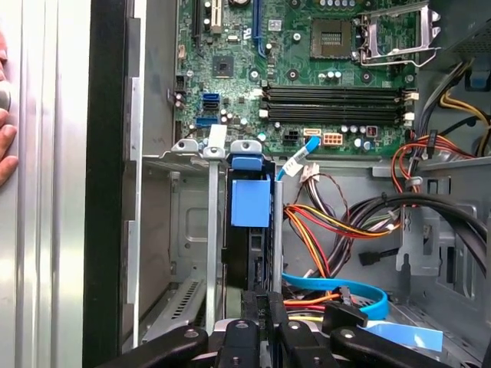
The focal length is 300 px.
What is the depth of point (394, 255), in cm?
32.0
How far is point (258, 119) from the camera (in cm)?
30.9
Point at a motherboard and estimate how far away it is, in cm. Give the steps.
Position in the image: (273, 69)
Opposite edges: (176, 78), (414, 78)
Apparent size = 414 - 176 = 238 px
Physical size ~ 24.0 cm
Depth = focal length * physical size / apparent size = 300 * 24.0 / 238 = 30.3 cm
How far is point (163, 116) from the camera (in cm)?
28.1
